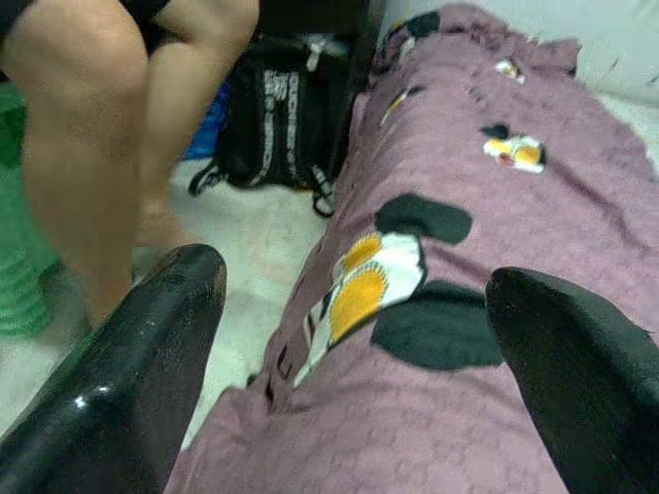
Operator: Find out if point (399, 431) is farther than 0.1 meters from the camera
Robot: yes
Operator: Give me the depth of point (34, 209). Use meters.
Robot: 0.474 meters
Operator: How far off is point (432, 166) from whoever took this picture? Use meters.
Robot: 0.535 meters
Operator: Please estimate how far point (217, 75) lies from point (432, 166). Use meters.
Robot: 0.394 meters
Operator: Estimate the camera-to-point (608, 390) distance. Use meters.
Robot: 0.063 meters
